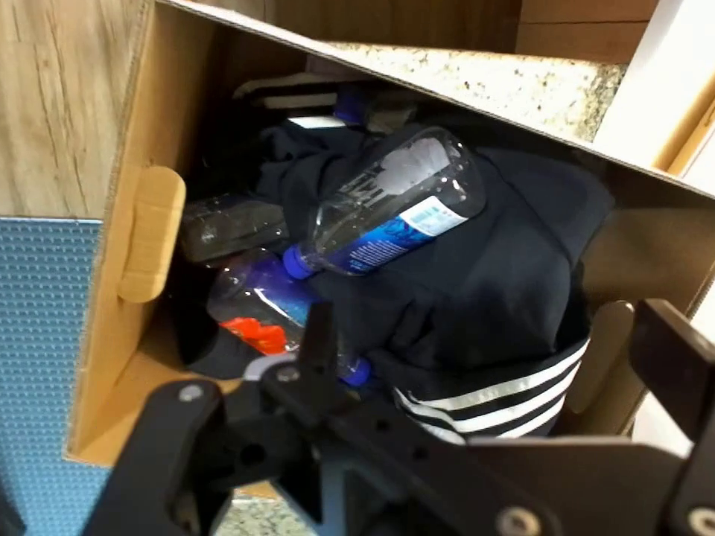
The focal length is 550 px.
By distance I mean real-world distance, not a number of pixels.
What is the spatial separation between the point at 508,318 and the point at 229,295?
22.9 cm

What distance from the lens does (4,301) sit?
151.1 cm

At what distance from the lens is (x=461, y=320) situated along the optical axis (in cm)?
43.0

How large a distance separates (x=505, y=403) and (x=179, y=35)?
14.04 inches

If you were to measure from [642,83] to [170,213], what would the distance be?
0.478m

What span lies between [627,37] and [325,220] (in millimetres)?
621

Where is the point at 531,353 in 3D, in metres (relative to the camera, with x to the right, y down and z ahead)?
(0.134, 0.066, 0.414)

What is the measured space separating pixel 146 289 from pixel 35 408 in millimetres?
1510

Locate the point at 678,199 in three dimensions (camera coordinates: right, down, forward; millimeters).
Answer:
(252, -54, 416)

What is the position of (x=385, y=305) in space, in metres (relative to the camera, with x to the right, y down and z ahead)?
(0.024, 0.032, 0.470)

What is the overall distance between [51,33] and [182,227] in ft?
3.494

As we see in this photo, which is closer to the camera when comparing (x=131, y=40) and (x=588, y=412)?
(x=588, y=412)

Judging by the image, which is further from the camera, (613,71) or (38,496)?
(38,496)

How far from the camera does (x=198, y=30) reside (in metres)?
0.394

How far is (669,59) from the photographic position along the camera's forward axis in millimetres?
538

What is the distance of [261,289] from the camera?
1.523 feet

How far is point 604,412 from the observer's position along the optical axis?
0.450 meters

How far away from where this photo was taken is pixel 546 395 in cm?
43.8

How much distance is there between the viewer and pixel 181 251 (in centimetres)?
52.7

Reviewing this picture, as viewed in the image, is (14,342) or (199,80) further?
(14,342)

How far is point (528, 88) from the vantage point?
564mm

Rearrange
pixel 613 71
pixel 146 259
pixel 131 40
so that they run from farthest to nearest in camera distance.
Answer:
1. pixel 131 40
2. pixel 613 71
3. pixel 146 259

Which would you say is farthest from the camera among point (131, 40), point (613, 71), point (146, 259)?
point (131, 40)
